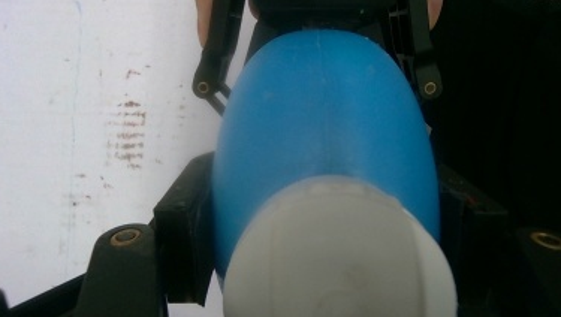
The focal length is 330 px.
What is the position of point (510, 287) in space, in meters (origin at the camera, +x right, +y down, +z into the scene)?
(0.045, 0.025, 0.063)

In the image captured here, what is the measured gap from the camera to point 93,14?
1.123ft

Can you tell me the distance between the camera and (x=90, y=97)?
13.63 inches

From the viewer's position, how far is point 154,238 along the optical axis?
6.9 cm

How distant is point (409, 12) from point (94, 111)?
334mm

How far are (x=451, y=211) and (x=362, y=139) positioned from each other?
0.101 feet

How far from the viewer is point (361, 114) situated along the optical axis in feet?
0.219

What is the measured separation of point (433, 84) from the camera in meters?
0.144

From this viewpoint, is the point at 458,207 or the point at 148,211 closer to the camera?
the point at 458,207

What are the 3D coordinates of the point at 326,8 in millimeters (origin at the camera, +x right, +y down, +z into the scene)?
(17, -54, 116)

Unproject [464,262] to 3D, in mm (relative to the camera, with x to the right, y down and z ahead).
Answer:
(41, 23, 72)

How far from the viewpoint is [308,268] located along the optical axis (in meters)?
0.052

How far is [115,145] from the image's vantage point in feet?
1.143

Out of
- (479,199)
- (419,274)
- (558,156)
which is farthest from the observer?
(558,156)

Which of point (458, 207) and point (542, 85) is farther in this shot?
point (542, 85)

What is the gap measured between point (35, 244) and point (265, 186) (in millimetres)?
402

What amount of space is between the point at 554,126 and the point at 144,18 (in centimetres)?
45.3

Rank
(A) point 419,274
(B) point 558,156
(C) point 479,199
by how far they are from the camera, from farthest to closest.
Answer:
(B) point 558,156
(C) point 479,199
(A) point 419,274

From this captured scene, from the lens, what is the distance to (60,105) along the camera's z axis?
0.347 meters

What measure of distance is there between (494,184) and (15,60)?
0.554 m

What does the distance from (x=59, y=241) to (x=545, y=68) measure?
0.573 metres

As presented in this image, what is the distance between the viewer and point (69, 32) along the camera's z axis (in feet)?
1.126

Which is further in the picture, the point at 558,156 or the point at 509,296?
the point at 558,156
